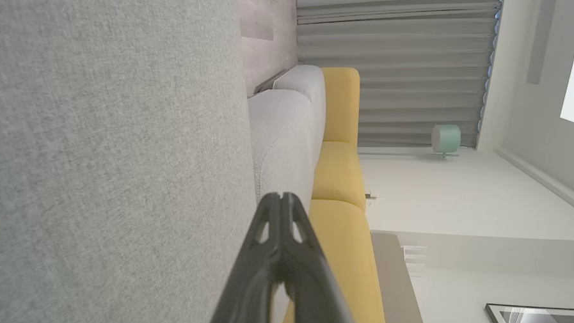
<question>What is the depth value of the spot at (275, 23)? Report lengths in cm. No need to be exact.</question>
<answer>Roughly 227 cm.</answer>
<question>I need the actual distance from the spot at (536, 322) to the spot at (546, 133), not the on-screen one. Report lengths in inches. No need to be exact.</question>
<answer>Roughly 76 in.</answer>
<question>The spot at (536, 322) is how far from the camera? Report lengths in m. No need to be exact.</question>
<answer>Roughly 1.58 m.</answer>
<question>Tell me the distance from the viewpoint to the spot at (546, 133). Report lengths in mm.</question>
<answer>Roughly 2801 mm.</answer>
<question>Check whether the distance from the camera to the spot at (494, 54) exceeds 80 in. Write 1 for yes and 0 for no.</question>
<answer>1</answer>
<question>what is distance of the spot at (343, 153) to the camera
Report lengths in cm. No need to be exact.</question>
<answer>Roughly 251 cm.</answer>
